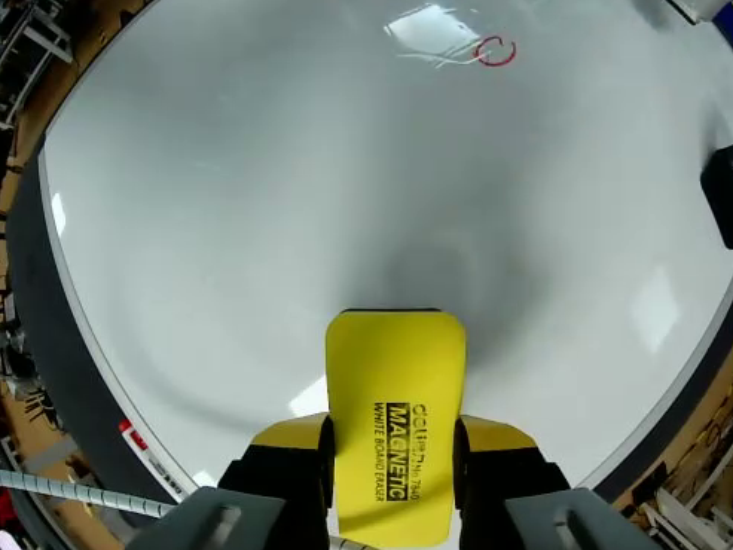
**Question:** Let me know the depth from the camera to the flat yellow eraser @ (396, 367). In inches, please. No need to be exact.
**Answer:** Somewhere near 4 inches.

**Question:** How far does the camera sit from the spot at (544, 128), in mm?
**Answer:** About 145 millimeters.

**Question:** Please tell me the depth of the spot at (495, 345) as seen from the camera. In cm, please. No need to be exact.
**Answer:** Looks like 15 centimeters.

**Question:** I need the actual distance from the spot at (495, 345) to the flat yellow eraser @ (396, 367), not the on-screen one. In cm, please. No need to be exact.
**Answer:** Around 7 centimeters.

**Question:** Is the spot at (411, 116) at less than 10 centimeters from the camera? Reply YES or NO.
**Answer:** NO

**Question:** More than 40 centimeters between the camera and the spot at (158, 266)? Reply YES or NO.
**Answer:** NO

